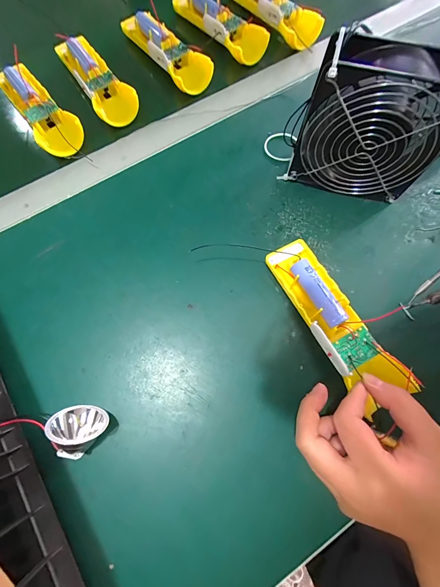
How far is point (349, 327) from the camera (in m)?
0.234
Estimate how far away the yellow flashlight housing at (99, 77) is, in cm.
35.2
